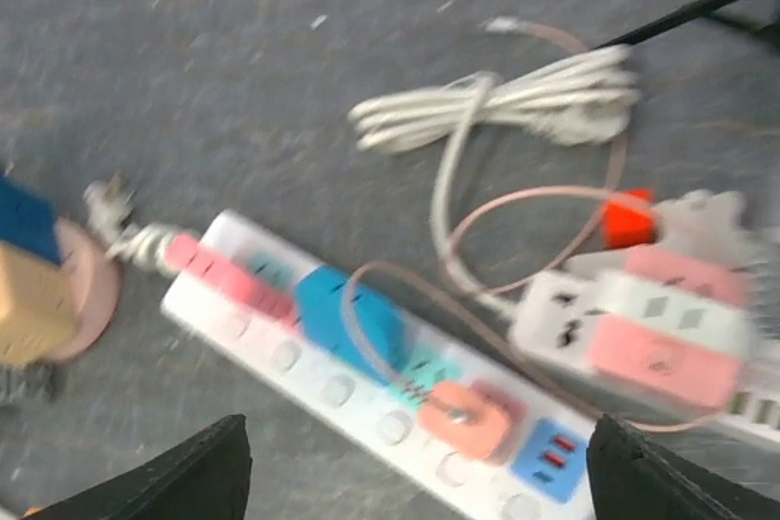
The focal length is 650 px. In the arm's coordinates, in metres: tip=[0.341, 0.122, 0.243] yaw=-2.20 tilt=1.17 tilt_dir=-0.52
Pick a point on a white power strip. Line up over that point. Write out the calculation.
White power strip: pixel (523, 501)
Where the gripper would land: (521, 485)
Offset right in the picture ≈ 0.001 m
Offset up in the picture ≈ -0.008 m
Picture right, in the arm's axes = (cos(yaw), sin(yaw)) = (cos(-2.20), sin(-2.20)) = (-0.589, -0.808)
Picture up, in the arm's axes = (-sin(yaw), cos(yaw)) = (0.808, -0.589)
Move = offset right · picture right + offset up · picture up = 0.001 · (-0.589, -0.808) + (-0.008) · (0.808, -0.589) = (-0.007, 0.004) m
Goal = tip + move = (0.341, 0.122) + (-0.007, 0.004) = (0.334, 0.126) m
Distance to move = √((-0.007)² + 0.004²) = 0.008 m
Lined up before the move (within 0.02 m)? 0.008 < 0.02, so yes
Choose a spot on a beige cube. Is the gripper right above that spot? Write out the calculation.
Beige cube: pixel (0, 299)
Where the gripper would land: (521, 485)
Offset right in the picture ≈ -0.303 m
Offset up in the picture ≈ 0.112 m
Picture right, in the arm's axes = (cos(yaw), sin(yaw)) = (cos(-2.20), sin(-2.20)) = (-0.589, -0.808)
Picture up, in the arm's axes = (-sin(yaw), cos(yaw)) = (0.808, -0.589)
Move = offset right · picture right + offset up · picture up = -0.303 · (-0.589, -0.808) + 0.112 · (0.808, -0.589) = (0.269, 0.179) m
Goal = tip + move = (0.341, 0.122) + (0.269, 0.179) = (0.610, 0.301) m
Distance to move = √(0.269² + 0.179²) = 0.323 m
Lined up (within 0.02 m)? 0.323 ≥ 0.02, so no
